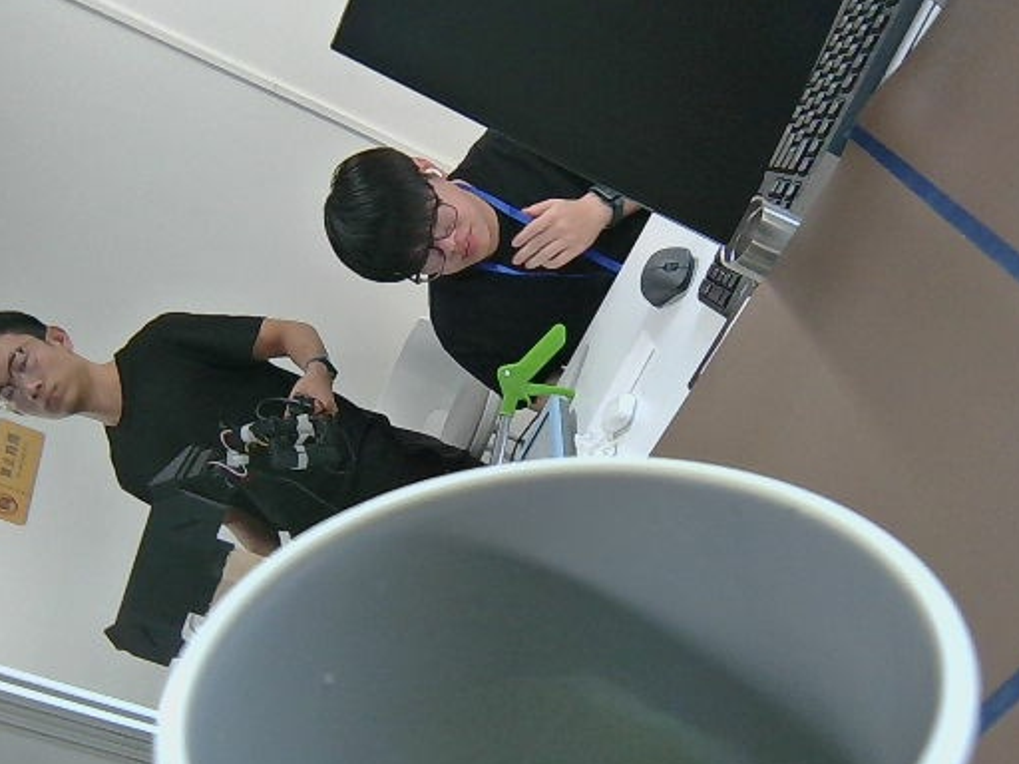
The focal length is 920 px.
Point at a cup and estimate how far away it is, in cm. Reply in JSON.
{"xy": [608, 695], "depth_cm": 15.0}
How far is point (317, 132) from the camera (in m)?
2.486
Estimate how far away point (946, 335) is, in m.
0.468
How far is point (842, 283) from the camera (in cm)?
57.9
